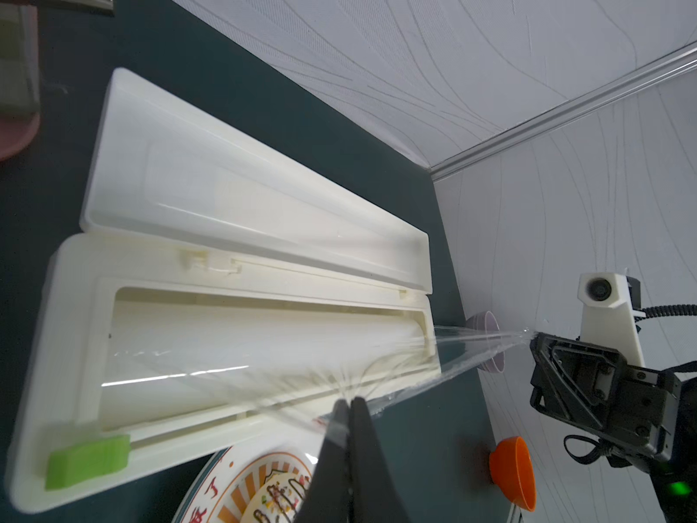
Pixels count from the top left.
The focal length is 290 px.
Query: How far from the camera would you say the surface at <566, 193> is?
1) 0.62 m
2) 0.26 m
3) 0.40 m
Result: 1
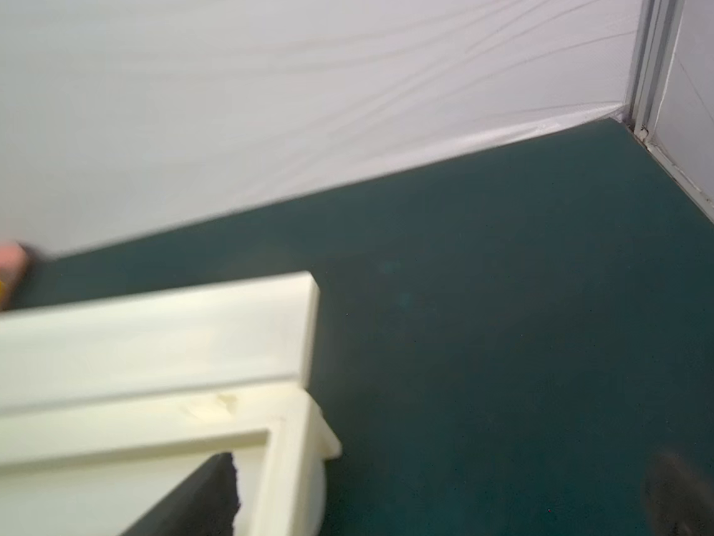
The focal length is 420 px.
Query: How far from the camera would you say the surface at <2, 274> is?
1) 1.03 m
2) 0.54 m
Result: 2
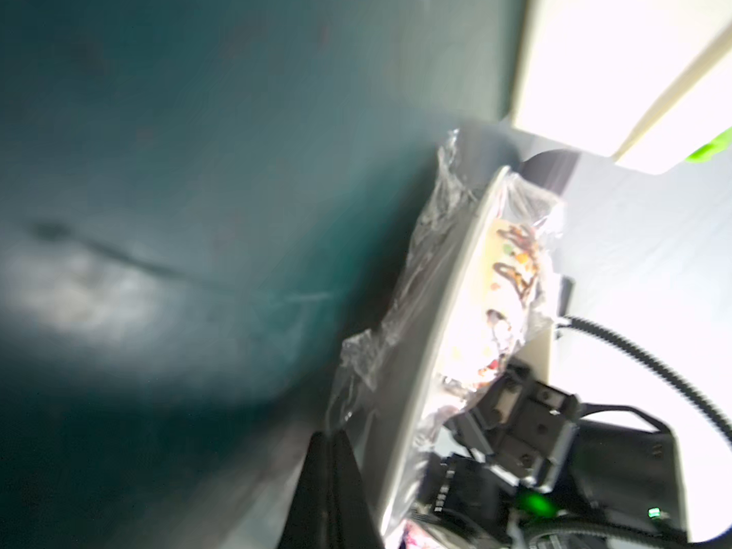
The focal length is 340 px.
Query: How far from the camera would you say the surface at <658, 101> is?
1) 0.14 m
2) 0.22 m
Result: 1
